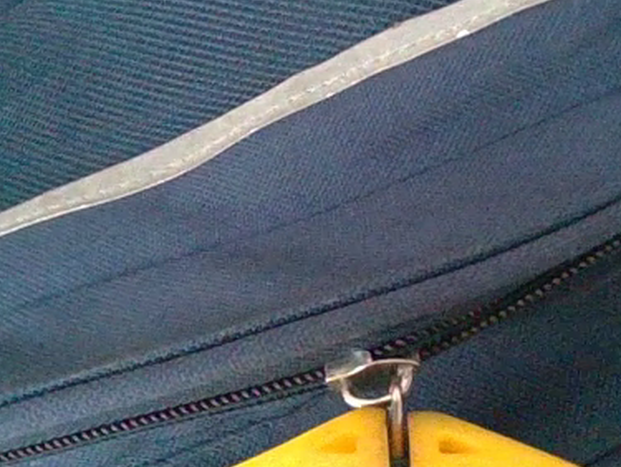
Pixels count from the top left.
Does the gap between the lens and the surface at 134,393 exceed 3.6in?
Yep.
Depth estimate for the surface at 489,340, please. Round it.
4in.
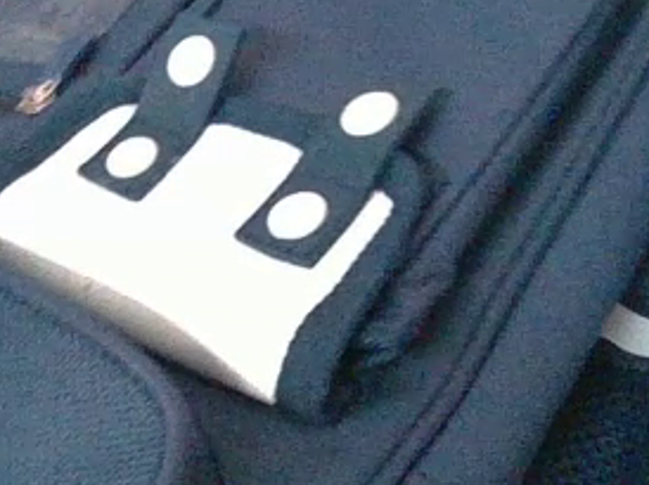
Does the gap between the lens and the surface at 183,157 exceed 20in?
Nope.
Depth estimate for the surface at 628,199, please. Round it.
9in.
